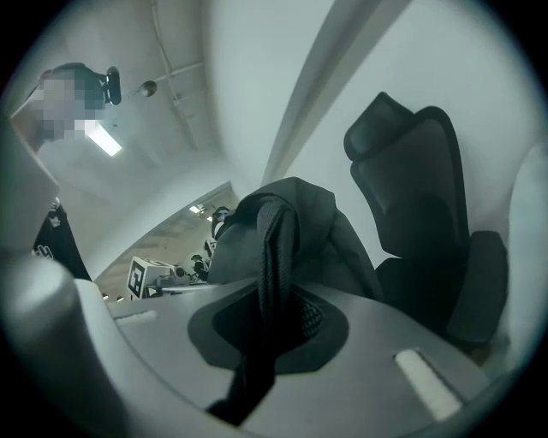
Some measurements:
<question>At what distance from the camera does pixel (165, 177) appear?</question>
<answer>2301 mm from the camera.</answer>
<question>At what distance from the camera does pixel (157, 225) appear?</question>
<answer>2123 mm from the camera.</answer>
<question>At what distance from the camera does pixel (374, 163) appear?</question>
<answer>505 mm from the camera.</answer>
